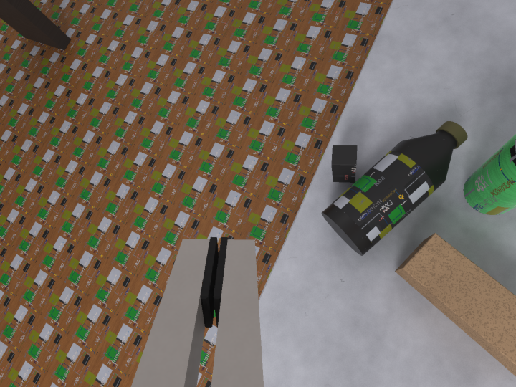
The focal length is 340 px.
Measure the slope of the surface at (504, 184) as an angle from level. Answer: 90 deg.
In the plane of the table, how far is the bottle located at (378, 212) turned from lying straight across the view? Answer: 40 deg.
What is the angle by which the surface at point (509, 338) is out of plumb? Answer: 90 deg.
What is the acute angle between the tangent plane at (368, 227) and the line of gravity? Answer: 58 deg.
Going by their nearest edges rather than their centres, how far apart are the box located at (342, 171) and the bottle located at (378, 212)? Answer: 0.3 inches.
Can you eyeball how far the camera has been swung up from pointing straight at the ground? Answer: 21 deg.
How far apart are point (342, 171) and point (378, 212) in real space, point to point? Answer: 2.6 inches.
